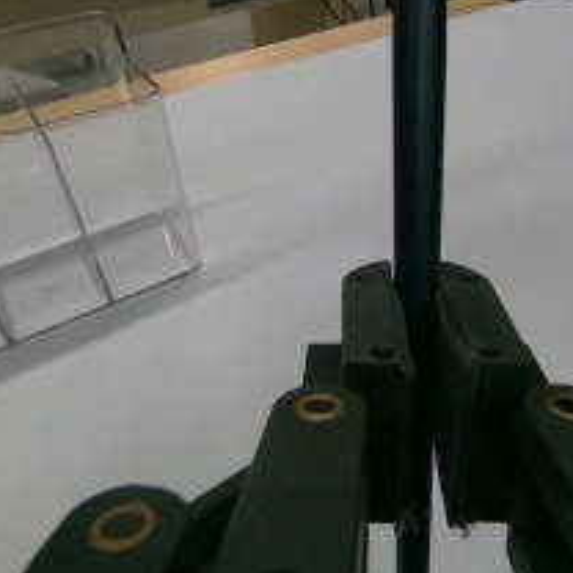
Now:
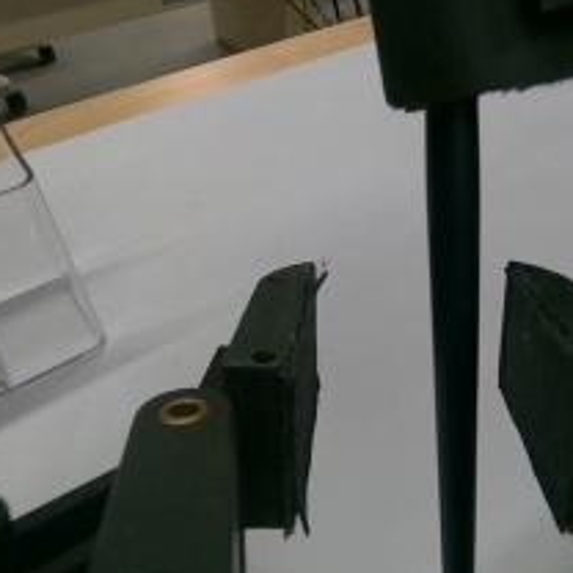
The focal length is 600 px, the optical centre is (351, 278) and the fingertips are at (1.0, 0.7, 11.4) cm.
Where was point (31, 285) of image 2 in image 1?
[137, 214]
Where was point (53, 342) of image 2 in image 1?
[153, 265]
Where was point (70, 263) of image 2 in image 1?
[181, 193]
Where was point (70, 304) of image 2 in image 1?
[166, 234]
